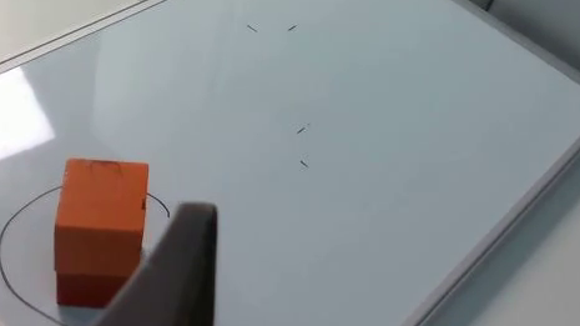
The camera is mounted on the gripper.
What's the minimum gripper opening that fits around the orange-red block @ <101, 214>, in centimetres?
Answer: 5.0 cm.
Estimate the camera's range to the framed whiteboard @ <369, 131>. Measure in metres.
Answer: 0.666 m.
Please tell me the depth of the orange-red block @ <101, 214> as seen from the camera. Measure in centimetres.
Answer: 44.1 cm.
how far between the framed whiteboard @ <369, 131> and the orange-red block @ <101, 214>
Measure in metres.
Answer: 0.296 m.
